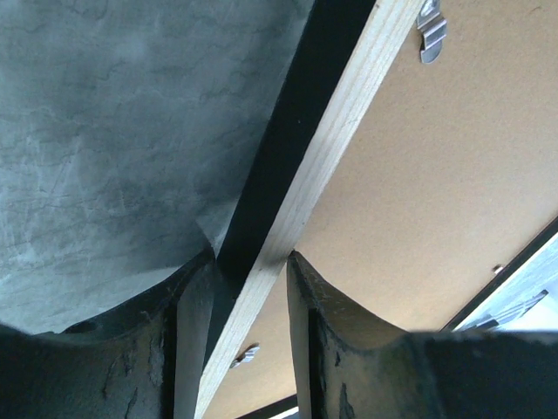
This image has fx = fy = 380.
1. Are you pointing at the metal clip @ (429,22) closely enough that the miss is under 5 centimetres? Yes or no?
no
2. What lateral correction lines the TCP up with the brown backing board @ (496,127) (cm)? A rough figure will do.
right by 12 centimetres
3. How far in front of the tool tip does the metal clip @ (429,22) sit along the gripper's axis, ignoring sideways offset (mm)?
about 37 millimetres
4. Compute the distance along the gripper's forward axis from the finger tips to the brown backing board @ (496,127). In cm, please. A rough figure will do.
about 6 centimetres
